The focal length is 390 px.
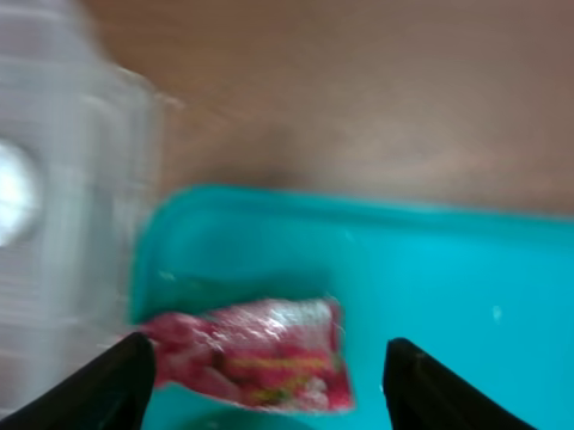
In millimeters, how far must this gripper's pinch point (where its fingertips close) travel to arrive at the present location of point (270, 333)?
135

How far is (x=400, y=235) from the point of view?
242 millimetres

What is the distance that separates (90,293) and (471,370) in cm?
24.6

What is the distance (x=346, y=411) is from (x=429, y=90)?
0.680ft

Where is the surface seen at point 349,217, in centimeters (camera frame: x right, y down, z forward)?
(3.8, 0.2, 23.9)

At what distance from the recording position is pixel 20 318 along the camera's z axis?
252 millimetres

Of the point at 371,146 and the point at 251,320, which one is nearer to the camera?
the point at 251,320

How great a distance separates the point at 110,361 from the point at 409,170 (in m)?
0.212

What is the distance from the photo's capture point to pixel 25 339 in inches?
9.90

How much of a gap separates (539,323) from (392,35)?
19.9cm

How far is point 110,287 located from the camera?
0.247 meters

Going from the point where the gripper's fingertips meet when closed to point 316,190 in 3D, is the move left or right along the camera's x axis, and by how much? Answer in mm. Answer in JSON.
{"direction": "right", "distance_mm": 23}

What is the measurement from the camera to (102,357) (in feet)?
0.249

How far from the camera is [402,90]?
246 mm

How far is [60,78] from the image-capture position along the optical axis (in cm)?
24.6

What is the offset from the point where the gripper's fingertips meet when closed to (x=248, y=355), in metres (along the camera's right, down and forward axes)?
(-0.018, 0.048, 0.131)

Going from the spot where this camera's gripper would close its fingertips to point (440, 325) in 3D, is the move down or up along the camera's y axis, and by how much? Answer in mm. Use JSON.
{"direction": "down", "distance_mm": 34}

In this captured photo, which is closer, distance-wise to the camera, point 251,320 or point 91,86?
point 251,320

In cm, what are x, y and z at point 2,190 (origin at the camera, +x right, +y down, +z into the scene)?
(-16.4, -1.4, 21.5)

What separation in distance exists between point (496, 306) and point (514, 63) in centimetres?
15.0

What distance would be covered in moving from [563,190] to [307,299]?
0.170 meters

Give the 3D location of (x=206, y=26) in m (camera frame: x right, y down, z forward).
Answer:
(-0.053, -0.123, 0.250)

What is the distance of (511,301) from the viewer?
240 millimetres

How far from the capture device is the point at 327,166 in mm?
247
